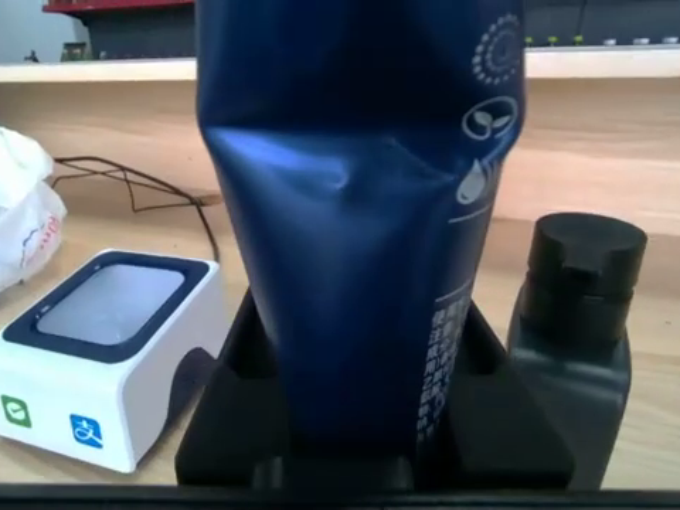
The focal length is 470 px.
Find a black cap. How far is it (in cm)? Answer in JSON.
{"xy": [588, 247], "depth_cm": 12.3}
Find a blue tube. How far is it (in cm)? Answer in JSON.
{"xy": [361, 91], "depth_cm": 4.4}
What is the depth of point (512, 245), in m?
0.44
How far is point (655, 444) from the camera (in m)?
0.23
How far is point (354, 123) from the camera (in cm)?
4.6
